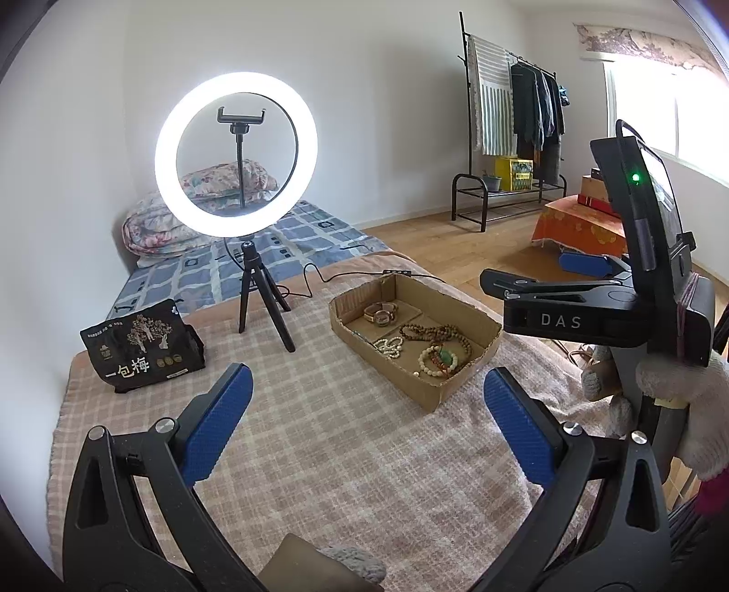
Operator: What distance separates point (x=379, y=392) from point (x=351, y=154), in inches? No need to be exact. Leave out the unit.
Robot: 67
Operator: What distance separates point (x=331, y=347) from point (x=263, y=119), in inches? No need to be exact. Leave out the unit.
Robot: 15
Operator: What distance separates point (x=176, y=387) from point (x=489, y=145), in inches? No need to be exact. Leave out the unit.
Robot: 85
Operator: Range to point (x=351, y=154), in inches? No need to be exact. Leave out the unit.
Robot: 68
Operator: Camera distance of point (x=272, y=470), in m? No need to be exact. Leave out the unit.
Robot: 0.28
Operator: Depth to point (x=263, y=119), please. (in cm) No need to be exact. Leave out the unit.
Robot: 32
